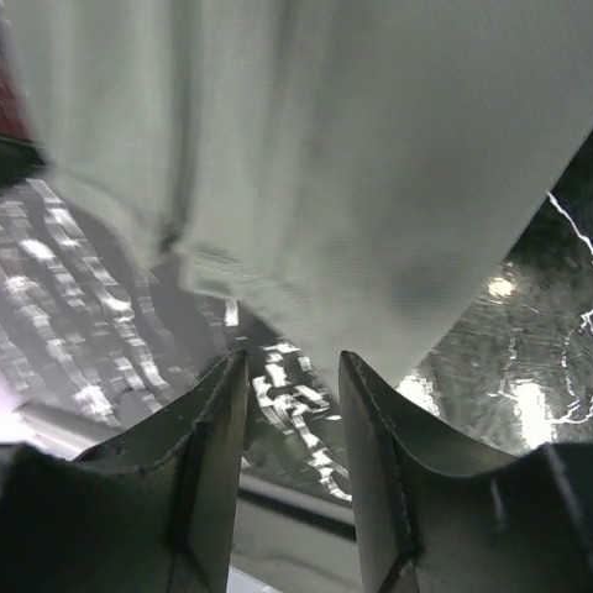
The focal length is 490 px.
> Are you pointing at the grey cloth at [340, 159] closely enough that the miss is under 0.03 meters? Return a boolean.
false
> From the tips of the fingers, how far forward along the approach axis is the grey cloth at [340, 159]? Roughly is fine.
0.05 meters
